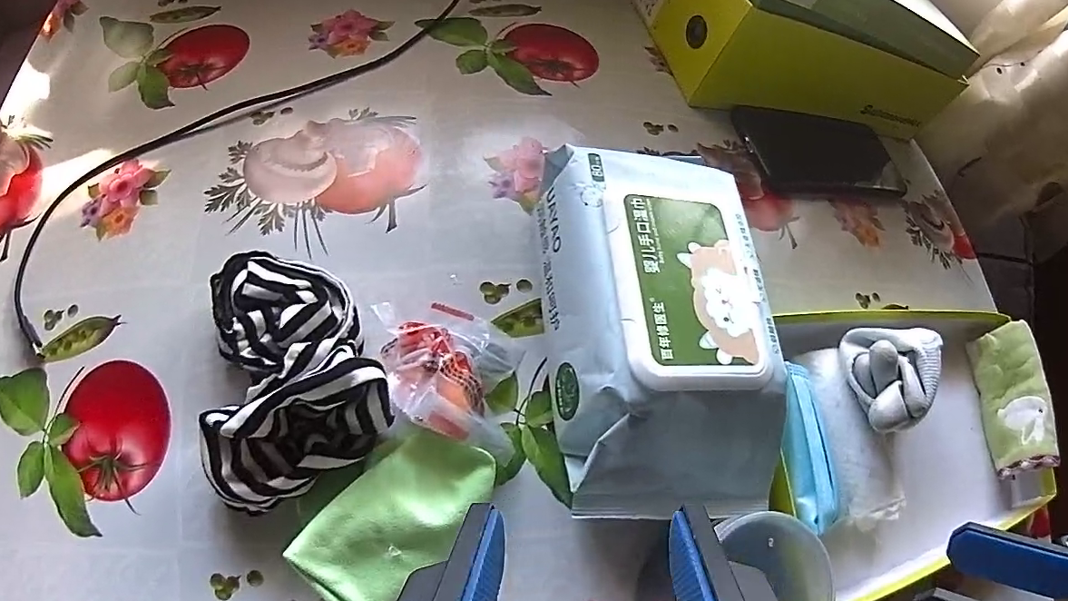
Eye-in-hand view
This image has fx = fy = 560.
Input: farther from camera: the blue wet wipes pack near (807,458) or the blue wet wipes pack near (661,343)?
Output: the blue wet wipes pack near (807,458)
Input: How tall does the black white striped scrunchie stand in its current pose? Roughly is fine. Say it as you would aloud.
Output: two inches
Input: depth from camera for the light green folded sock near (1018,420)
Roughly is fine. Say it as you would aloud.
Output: twelve inches
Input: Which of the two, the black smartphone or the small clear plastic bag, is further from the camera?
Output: the black smartphone
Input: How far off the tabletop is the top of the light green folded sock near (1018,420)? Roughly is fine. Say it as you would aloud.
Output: two inches
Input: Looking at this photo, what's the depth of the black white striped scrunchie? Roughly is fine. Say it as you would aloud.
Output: seven inches
